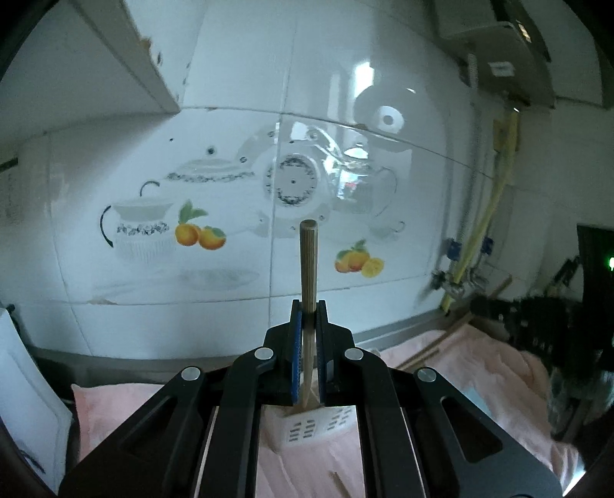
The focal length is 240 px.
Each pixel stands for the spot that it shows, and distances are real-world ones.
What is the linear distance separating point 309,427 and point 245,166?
0.354 metres

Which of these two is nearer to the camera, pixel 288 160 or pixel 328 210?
pixel 288 160

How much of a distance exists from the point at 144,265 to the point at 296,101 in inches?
11.23

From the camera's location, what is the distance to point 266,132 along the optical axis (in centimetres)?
25.9

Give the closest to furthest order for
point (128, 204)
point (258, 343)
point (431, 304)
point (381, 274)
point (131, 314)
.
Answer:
point (128, 204) < point (131, 314) < point (258, 343) < point (381, 274) < point (431, 304)

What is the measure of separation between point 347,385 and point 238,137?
0.270 metres

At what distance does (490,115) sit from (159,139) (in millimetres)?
719

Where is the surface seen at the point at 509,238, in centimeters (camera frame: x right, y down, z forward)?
(56.9, -2.5, 49.2)

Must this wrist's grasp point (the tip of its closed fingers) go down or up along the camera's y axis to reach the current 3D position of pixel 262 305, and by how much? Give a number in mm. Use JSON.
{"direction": "down", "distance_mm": 50}

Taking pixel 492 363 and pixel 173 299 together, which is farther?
pixel 492 363

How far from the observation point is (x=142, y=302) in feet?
0.863

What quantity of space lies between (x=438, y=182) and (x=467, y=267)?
258 mm

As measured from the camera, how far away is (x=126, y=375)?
0.843 ft

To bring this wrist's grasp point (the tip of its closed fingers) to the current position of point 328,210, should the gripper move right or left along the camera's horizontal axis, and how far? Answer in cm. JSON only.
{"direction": "right", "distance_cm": 2.7}

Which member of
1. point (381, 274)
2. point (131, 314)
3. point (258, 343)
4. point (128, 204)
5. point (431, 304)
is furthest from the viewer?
point (431, 304)

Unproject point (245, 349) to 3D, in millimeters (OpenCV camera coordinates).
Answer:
(-106, 168, 353)

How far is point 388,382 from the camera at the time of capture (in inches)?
2.46

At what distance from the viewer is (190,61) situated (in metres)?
0.187

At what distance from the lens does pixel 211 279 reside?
0.963 feet

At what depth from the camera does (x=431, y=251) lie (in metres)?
0.449

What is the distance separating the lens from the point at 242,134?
0.817 ft

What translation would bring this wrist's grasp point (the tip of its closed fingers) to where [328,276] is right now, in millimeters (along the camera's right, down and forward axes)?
(30, 9, 234)

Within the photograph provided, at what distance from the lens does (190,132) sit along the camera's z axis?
0.734ft

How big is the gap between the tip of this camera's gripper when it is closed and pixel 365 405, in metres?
0.078

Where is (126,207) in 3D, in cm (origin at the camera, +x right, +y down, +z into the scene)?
(-22.1, -4.8, 21.9)

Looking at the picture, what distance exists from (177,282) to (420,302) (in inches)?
19.34
